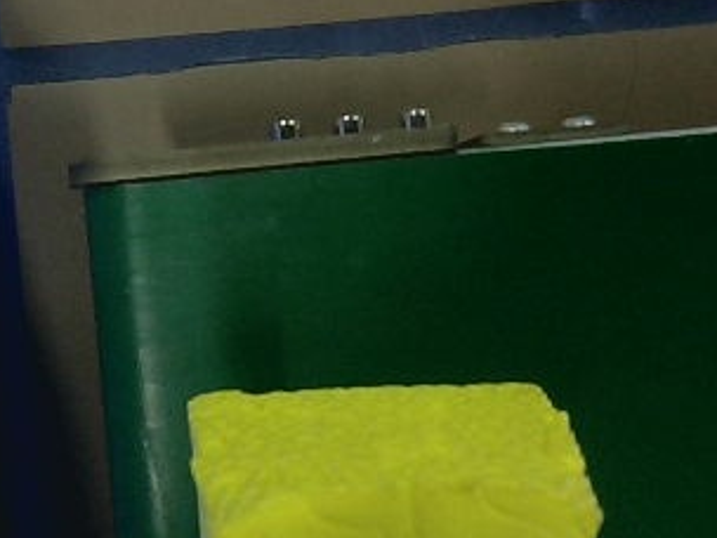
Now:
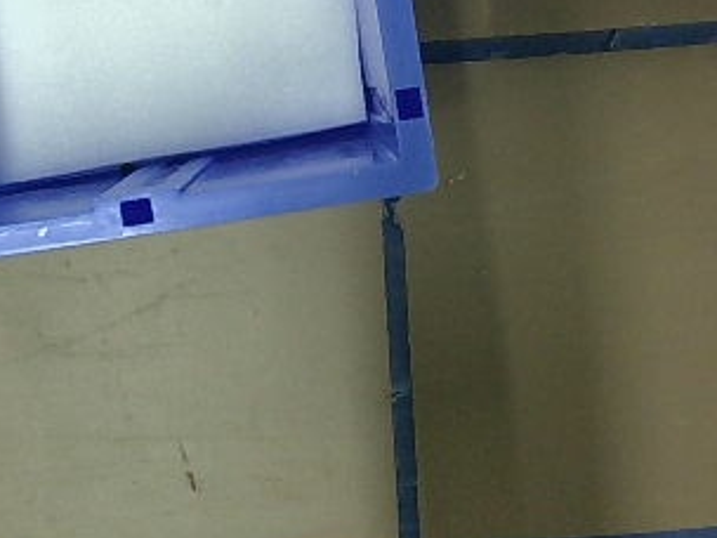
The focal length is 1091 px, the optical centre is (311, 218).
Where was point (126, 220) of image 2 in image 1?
out of view
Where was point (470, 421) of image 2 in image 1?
out of view
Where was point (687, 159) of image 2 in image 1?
out of view
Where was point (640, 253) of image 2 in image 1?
out of view
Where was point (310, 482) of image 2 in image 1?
out of view
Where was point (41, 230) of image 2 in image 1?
out of view
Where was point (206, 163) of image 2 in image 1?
out of view
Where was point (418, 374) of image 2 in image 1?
out of view
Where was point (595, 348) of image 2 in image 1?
out of view
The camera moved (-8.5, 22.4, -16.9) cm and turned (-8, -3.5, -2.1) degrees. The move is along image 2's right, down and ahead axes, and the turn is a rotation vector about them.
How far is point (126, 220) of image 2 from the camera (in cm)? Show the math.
Match in image 1: out of view, so can't triangulate
Depth: about 35.5 cm
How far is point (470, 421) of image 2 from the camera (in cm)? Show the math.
Match in image 1: out of view, so can't triangulate
Depth: about 51.3 cm
